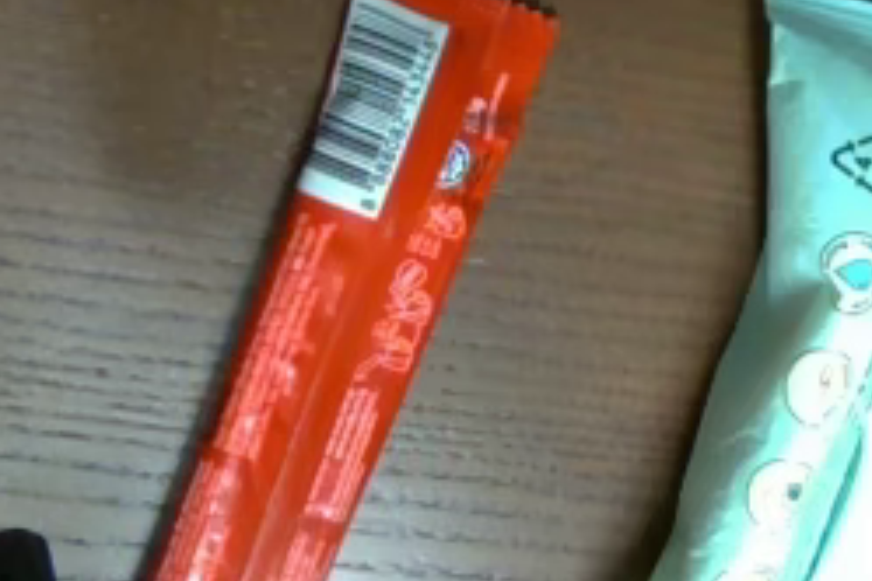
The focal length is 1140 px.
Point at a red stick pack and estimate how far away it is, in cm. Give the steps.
Location: (446, 43)
Endpoints: (228, 389), (382, 446)
Size in the image = √((382 - 228)² + (446 - 389)²) = 164 px
Physical size ≈ 2.7 cm
Distance from the camera = focal length · physical size / size in the image = 1140 · 2.7 / 164 = 18.8 cm
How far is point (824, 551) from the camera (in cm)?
19.3
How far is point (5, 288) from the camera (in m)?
0.178
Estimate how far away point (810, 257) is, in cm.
18.1
